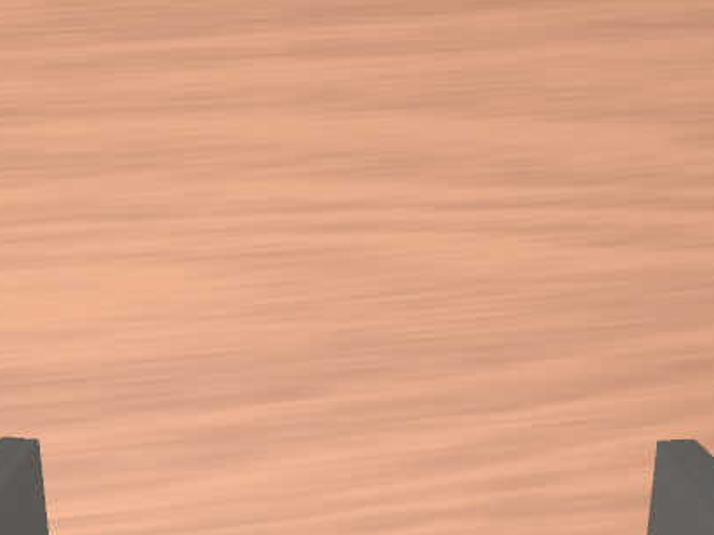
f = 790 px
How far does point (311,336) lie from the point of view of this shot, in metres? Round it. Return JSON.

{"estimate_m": 0.23}

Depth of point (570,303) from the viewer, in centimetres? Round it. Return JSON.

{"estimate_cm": 24}

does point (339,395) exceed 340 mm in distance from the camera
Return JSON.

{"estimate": false}

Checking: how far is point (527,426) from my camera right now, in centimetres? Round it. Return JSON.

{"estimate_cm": 23}

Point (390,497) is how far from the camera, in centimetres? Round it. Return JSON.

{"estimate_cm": 22}

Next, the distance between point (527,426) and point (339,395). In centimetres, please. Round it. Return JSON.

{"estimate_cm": 5}

